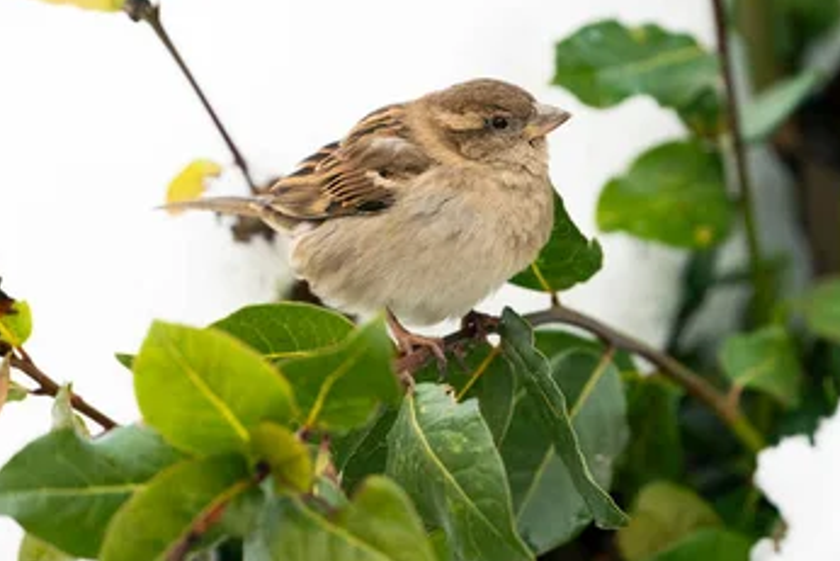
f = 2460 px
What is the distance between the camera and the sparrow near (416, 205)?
35.6 in.
